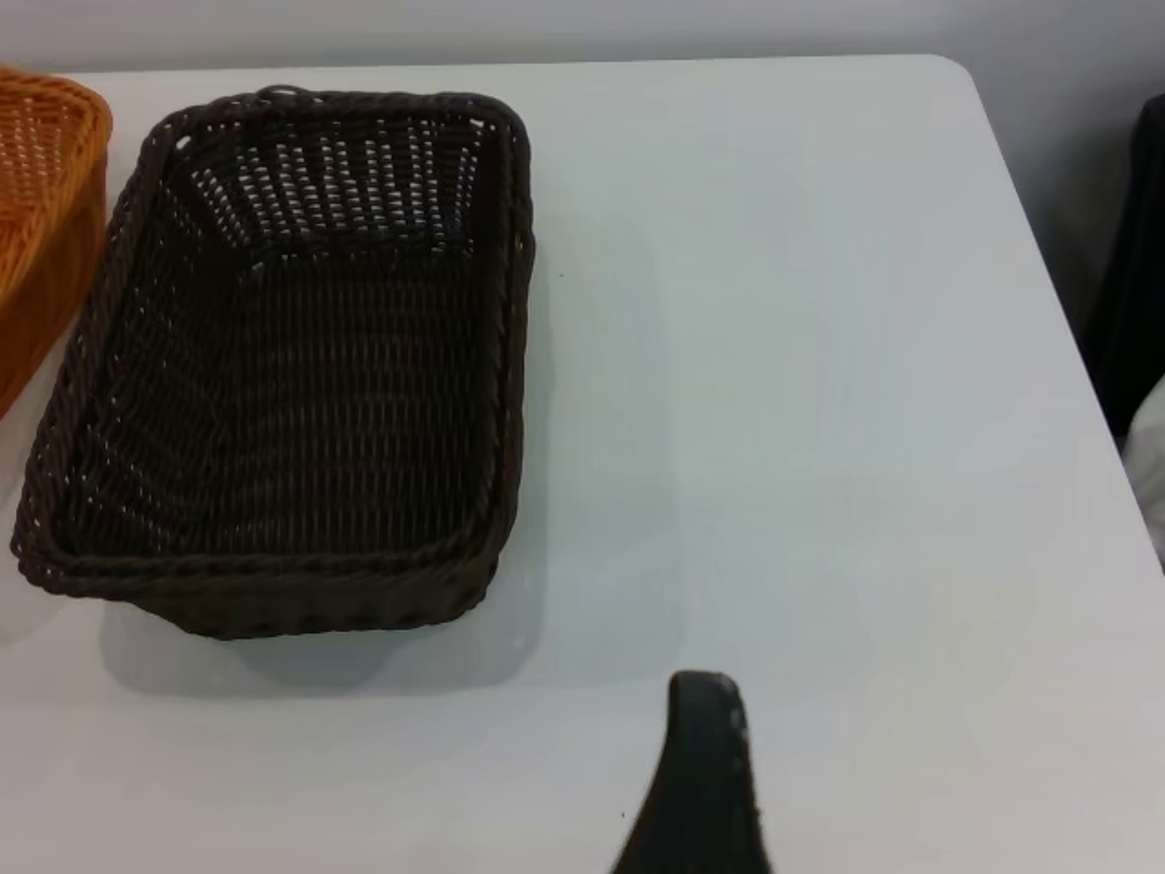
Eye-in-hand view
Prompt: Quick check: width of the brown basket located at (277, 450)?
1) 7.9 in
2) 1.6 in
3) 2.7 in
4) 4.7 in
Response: 1) 7.9 in

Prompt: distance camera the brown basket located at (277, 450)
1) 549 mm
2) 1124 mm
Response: 1) 549 mm

